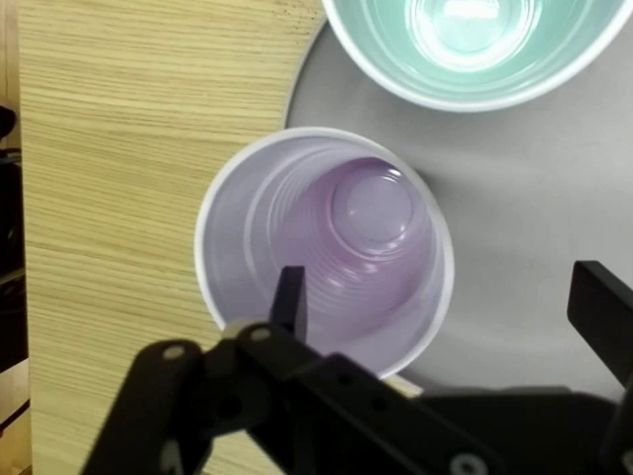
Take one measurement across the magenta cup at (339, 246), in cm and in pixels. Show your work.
Physical span ≈ 9.0 cm
Edges: (202, 204), (453, 281)
Span in pixels = √((453 - 202)² + (281 - 204)²) = 263 px
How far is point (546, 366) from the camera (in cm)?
27.9
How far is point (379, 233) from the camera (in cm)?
28.6
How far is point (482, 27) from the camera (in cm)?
25.1
